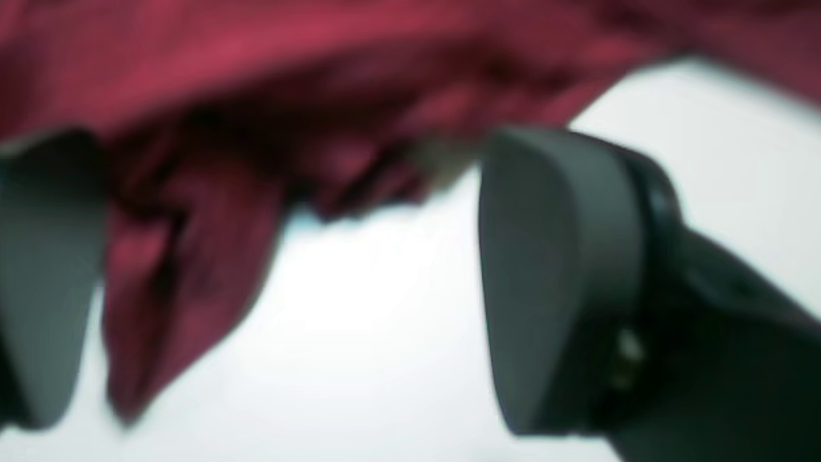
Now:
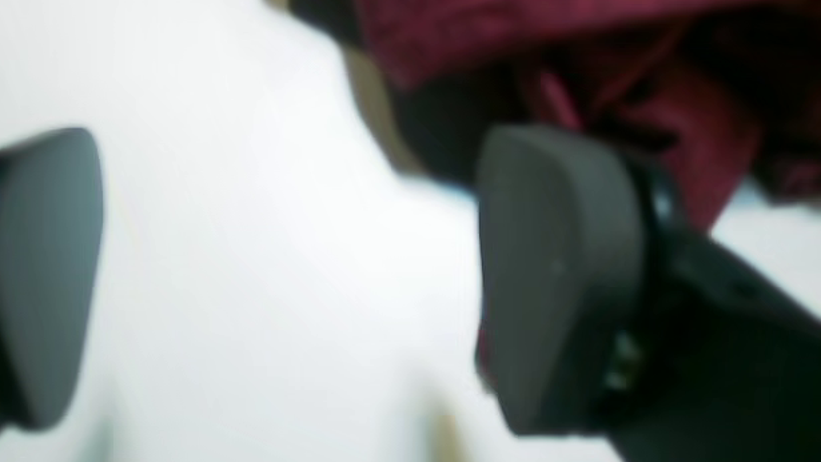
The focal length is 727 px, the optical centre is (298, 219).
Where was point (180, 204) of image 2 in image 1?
out of view
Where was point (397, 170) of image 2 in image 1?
hidden
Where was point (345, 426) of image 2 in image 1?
out of view
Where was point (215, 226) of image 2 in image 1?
out of view
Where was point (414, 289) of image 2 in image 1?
hidden
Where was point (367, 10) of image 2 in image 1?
out of view
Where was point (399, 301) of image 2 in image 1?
hidden
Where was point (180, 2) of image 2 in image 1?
out of view
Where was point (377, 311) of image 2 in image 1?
hidden
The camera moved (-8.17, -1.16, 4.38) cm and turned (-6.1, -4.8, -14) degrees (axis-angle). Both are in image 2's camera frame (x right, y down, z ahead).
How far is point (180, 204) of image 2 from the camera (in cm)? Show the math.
In image 1: out of view, so can't triangulate
Depth by eye ≈ 18.1 cm
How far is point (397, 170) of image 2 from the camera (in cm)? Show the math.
In image 1: hidden, so can't triangulate
Depth by eye ≈ 17.7 cm
